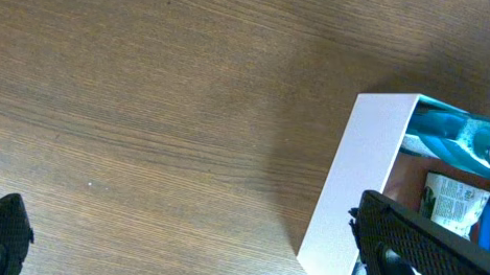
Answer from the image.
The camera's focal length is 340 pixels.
<question>Is 15 cm more than the distance from the fingertips to the box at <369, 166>?</question>
<answer>No.</answer>
<question>how far sideways is the teal bottle from the tool tip
Give it in cm. Just the number. Positive means right.</question>
<answer>+18.3</answer>
<question>What is the remaining forward travel for the fingers to reach the teal bottle (cm)? Just the number.</question>
<answer>12.3</answer>
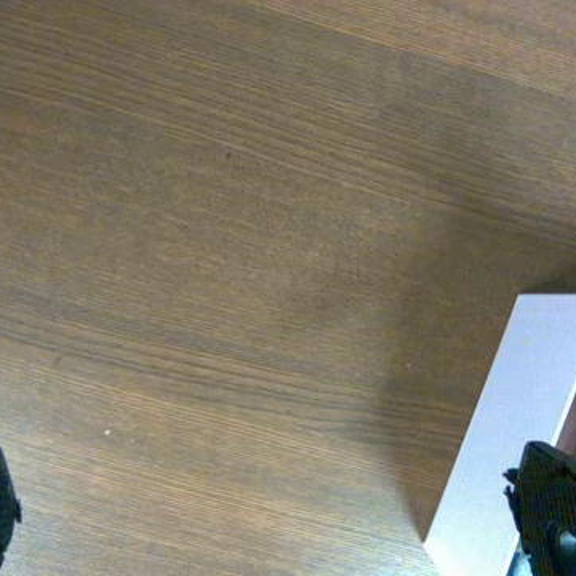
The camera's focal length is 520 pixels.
<question>Is 11 cm more than the distance from the fingertips to the box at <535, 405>?</question>
<answer>No.</answer>
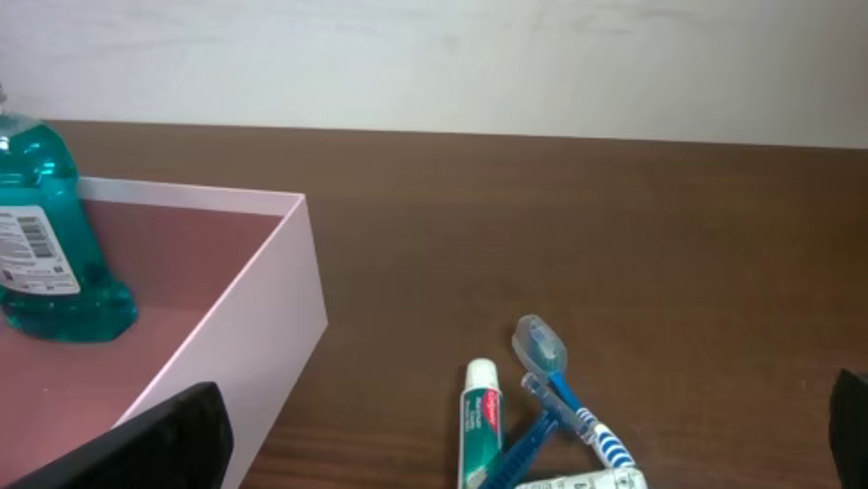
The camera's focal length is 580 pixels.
<question>Is 30 cm more than the distance from the fingertips to the toothpaste tube at <482, 400>?</question>
<answer>Yes.</answer>
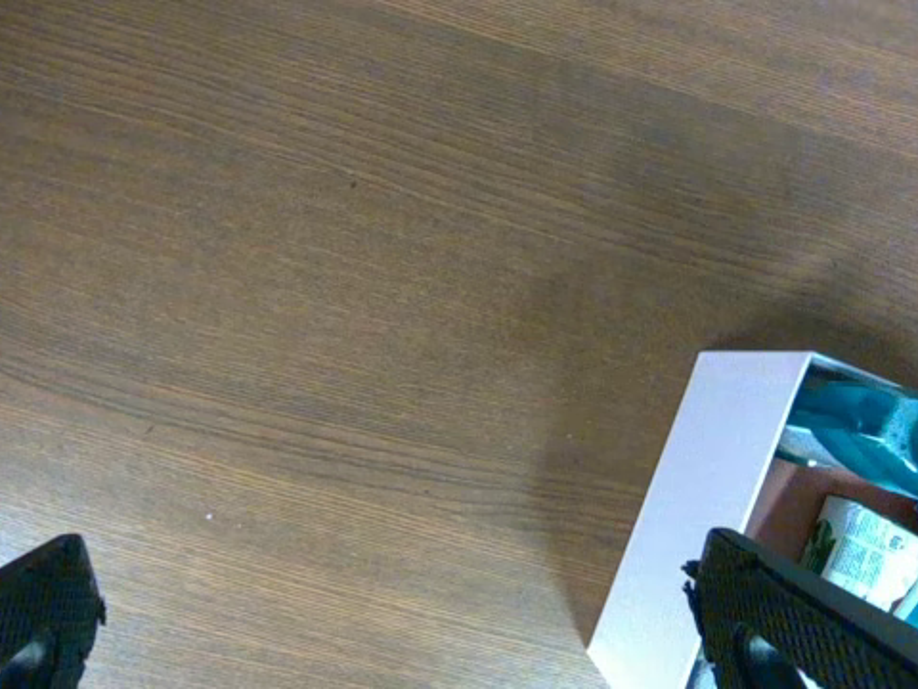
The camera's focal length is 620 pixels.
<question>Is 52 cm more than the distance from the fingertips to the teal bottle?</question>
<answer>Yes.</answer>
